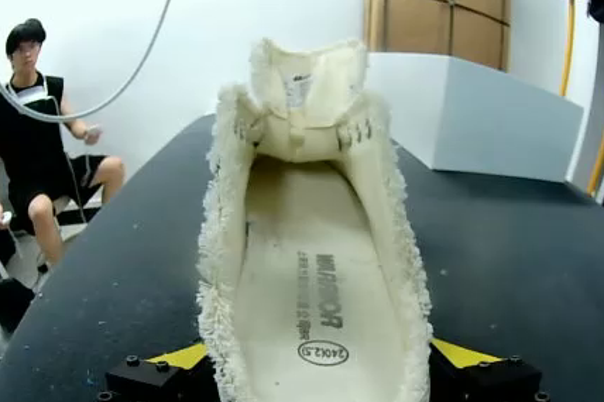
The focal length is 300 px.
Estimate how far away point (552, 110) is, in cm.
31.3
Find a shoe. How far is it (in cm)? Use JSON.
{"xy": [219, 287], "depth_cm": 8.8}
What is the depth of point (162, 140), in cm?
136.5
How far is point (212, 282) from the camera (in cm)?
8.8
